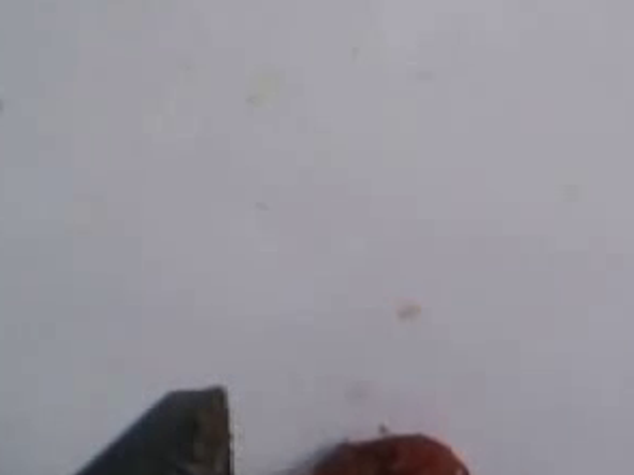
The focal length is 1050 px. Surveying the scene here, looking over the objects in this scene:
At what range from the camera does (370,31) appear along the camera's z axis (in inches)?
5.77

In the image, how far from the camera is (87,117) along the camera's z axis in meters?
0.148

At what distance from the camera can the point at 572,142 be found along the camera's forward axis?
15.1 cm

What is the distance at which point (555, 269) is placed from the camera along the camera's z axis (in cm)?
15.5

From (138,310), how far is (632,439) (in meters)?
0.077

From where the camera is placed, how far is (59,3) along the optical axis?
5.69 inches

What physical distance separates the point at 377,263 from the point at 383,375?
17 millimetres

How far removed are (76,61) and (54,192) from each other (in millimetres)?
18

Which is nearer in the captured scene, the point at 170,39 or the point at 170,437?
the point at 170,437

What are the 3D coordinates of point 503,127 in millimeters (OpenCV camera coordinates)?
(27, -16, 150)

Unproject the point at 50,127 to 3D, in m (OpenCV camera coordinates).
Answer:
(-0.035, -0.015, 0.148)

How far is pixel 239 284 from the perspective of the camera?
15.4 centimetres

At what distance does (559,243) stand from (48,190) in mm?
72

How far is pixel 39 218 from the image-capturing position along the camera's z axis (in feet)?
0.494

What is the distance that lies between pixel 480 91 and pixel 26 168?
0.206 ft

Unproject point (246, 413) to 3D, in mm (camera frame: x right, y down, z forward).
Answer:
(-10, 25, 158)

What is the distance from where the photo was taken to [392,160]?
5.92 inches

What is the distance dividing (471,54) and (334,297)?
40 mm

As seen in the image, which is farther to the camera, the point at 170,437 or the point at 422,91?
the point at 422,91

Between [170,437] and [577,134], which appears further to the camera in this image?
[577,134]

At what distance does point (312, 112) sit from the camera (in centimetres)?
14.9
